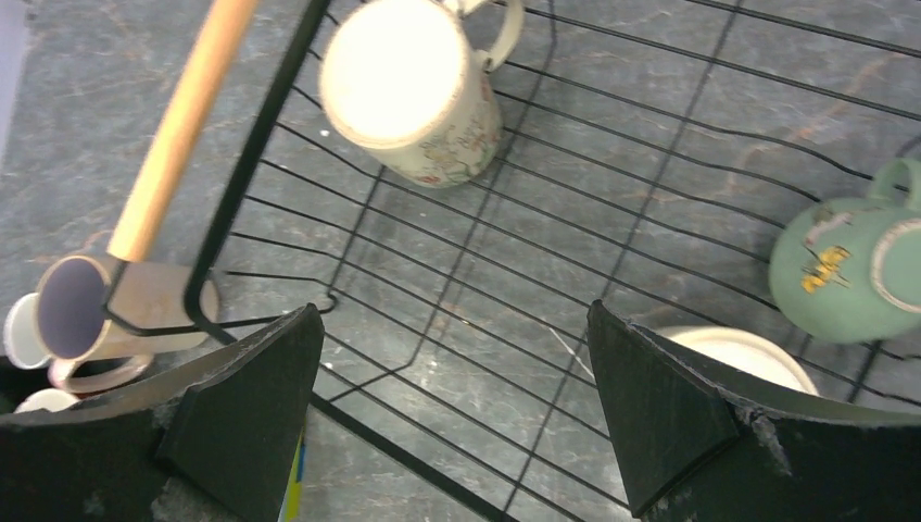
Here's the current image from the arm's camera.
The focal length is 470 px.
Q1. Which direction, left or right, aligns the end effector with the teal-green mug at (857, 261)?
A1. Right

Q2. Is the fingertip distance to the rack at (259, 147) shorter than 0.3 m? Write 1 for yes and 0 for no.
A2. 1

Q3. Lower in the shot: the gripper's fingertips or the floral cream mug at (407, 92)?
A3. The gripper's fingertips

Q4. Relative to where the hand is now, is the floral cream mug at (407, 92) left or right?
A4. Left

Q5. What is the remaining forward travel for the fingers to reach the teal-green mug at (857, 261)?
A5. Around 8.0 cm

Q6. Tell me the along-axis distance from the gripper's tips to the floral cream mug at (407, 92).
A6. Around 18.0 cm

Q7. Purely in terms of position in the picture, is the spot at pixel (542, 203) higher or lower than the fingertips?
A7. Higher

